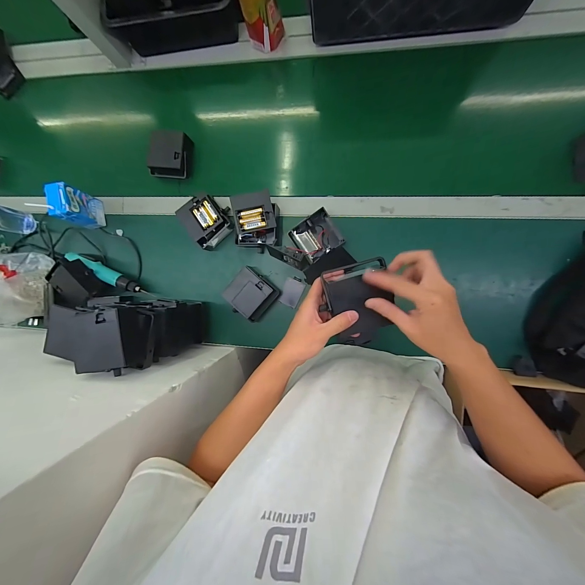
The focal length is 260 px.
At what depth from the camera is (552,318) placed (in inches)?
18.96

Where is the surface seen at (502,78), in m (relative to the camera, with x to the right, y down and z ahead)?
(0.721, -0.735, 0.899)

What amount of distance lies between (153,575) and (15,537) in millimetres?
102

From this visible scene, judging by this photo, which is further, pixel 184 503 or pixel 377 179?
pixel 377 179

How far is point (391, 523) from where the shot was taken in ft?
0.631

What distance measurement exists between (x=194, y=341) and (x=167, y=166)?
406 millimetres

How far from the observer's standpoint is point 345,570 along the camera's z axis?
160mm

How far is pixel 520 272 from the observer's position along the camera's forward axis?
51.7 centimetres

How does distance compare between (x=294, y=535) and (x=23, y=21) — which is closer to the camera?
(x=294, y=535)

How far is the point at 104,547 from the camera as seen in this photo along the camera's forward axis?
0.208 meters

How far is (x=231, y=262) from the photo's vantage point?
607 mm

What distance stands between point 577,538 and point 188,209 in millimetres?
679

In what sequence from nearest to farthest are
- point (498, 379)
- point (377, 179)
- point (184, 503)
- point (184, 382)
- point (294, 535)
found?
point (294, 535) < point (184, 503) < point (498, 379) < point (184, 382) < point (377, 179)

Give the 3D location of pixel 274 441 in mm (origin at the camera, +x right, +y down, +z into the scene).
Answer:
(-18, 153, 267)

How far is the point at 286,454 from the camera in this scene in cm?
25.3

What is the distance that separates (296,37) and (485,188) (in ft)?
1.852

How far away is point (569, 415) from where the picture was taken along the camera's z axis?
60.7 centimetres

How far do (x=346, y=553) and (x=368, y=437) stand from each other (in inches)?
3.85

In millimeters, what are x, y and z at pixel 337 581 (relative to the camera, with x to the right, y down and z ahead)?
(27, 172, 156)

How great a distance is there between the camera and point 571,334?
1.478 feet

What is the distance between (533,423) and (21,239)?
1.111 metres

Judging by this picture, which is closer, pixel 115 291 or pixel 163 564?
pixel 163 564

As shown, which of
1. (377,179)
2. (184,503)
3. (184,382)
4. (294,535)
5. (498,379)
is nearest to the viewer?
(294,535)
